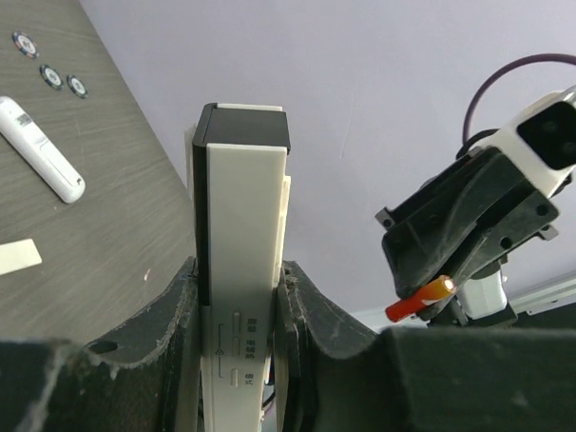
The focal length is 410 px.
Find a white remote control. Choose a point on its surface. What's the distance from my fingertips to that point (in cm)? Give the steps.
Where the fingertips would meet: at (243, 264), depth ≈ 14.9 cm
White remote control: at (1, 109), depth ≈ 45.7 cm
Ahead = object depth - fingertip depth = 45.7 - 14.9 = 30.8 cm
Right of the fingertips ≈ -27.8 cm
Down from the fingertips ≈ -13.4 cm
Straight-line distance = sqrt(ahead^2 + right^2 + down^2) = sqrt(30.8^2 + (-27.8)^2 + (-13.4)^2) = 43.6 cm
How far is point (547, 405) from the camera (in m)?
0.03
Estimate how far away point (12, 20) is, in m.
0.57
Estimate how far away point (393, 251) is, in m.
0.29
